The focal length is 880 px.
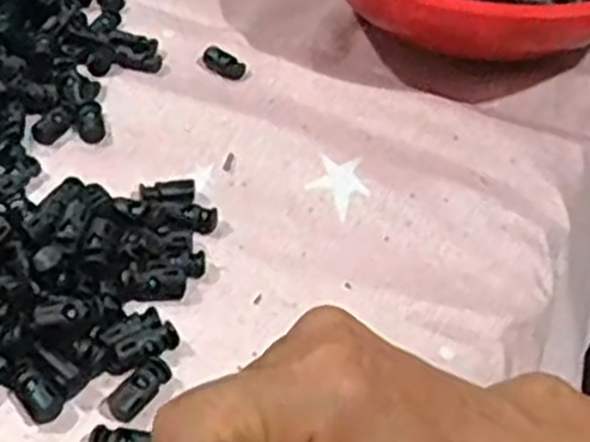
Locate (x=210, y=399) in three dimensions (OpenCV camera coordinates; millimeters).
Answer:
(-22, 45, 233)

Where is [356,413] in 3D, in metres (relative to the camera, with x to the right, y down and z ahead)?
(0.016, 0.049, 0.230)

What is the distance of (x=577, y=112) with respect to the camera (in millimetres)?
496

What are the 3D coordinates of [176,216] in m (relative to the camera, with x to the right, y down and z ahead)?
(-0.057, -0.003, 0.429)

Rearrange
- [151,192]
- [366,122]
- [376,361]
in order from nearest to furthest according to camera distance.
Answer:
[376,361]
[151,192]
[366,122]

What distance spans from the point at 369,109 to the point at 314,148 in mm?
46

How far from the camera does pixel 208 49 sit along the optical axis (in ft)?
1.706

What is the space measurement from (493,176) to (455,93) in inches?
2.70

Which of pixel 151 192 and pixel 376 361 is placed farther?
pixel 151 192

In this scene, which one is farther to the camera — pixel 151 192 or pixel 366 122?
pixel 366 122

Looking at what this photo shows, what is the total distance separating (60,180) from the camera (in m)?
0.454

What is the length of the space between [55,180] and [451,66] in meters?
0.232

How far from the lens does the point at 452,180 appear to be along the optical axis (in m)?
0.454

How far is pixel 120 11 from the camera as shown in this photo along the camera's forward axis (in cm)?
55.8

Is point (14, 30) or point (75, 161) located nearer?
point (75, 161)

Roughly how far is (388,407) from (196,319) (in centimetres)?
17.6

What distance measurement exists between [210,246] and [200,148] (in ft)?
0.216

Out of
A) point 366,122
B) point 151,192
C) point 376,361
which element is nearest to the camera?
point 376,361

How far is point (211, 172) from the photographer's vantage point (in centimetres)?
45.8

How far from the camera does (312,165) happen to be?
456 mm

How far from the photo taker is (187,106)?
488mm

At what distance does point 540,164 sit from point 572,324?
86 mm

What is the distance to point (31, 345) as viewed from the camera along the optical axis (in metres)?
0.373
